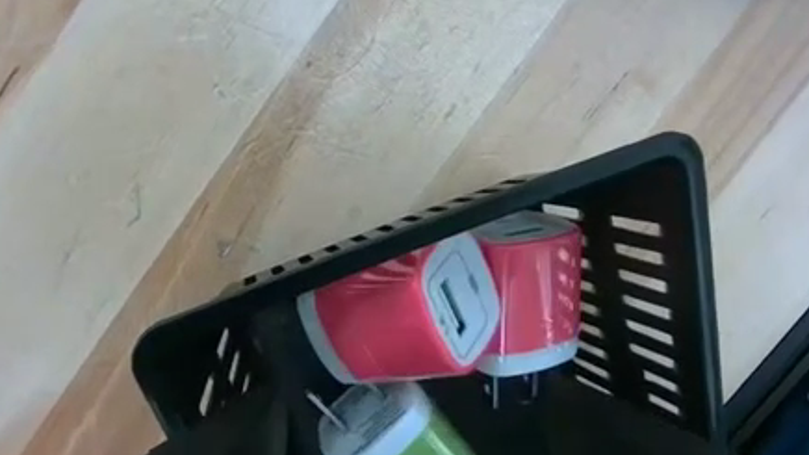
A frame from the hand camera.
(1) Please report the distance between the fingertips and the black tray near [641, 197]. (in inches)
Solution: The black tray near [641, 197] is 2.6in away.
